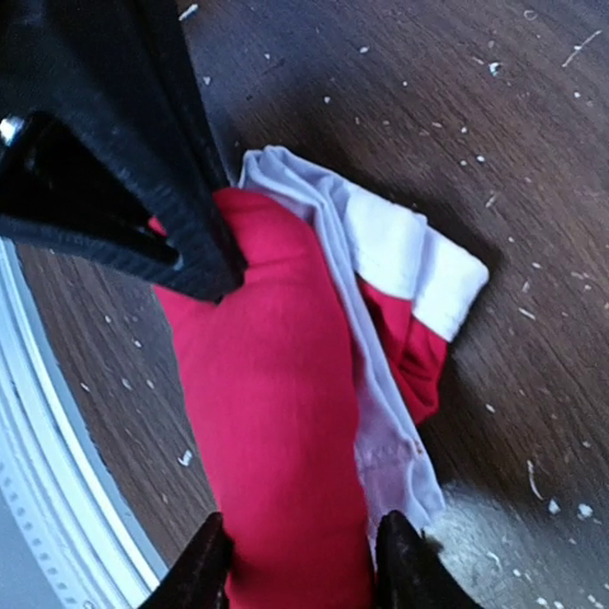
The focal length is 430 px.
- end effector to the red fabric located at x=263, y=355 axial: 1.5 cm
